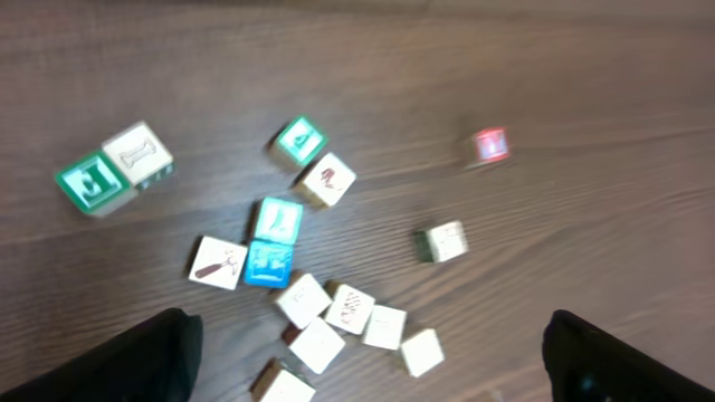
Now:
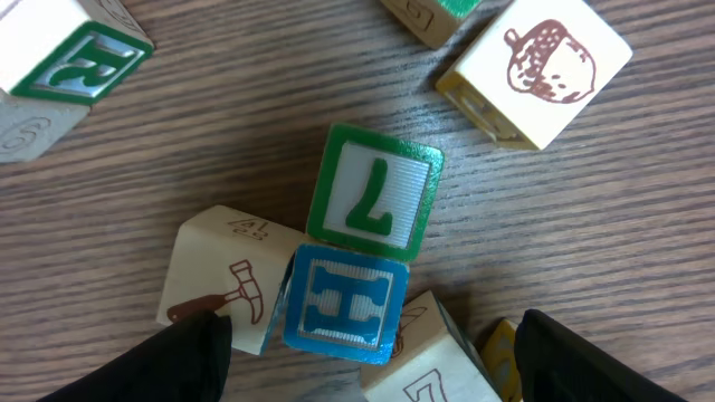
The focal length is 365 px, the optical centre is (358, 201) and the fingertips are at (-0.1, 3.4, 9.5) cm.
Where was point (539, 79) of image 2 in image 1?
[328, 184]
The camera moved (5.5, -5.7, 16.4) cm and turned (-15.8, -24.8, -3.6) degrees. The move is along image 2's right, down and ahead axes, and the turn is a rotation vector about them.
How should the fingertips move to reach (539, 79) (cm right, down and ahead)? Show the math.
In image 1: (328, 184)
Lens distortion: small, but there's too little parallax to triangulate reliably
Depth ≈ 8.6 cm
Right of the camera = (x - centre x) * depth / focal length = (539 - 358) * 8.6 / 365 = 4.3 cm
Down from the camera = (y - centre y) * depth / focal length = (79 - 201) * 8.6 / 365 = -2.9 cm
Offset = (right, down, depth) - fingertips = (4.3, -2.9, 8.6) - (-0.1, 3.4, 9.5) = (4.4, -6.3, -0.9) cm
Between the fingers? no
